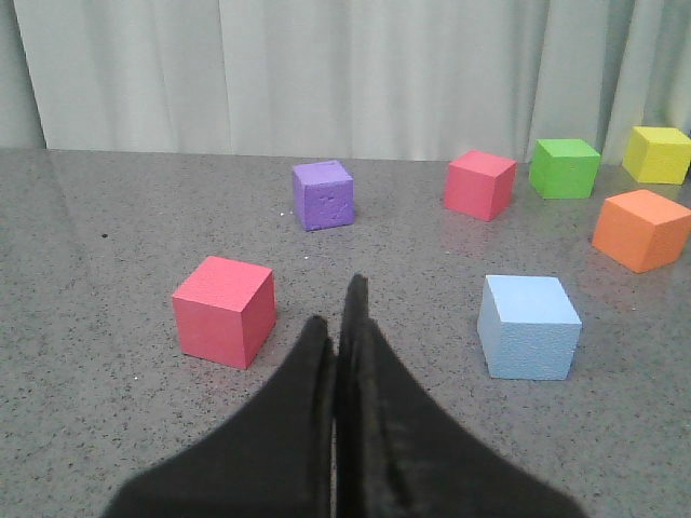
For a person facing the camera, which one is on their right, the red cube at (x=224, y=304) or the pale blue foam cube at (x=529, y=323)?
Answer:
The red cube.
From the camera's view, which side of the pale blue foam cube at (x=529, y=323) should I push, right or left, to slide it toward the red cube at (x=224, y=304)?
Answer:
Right.
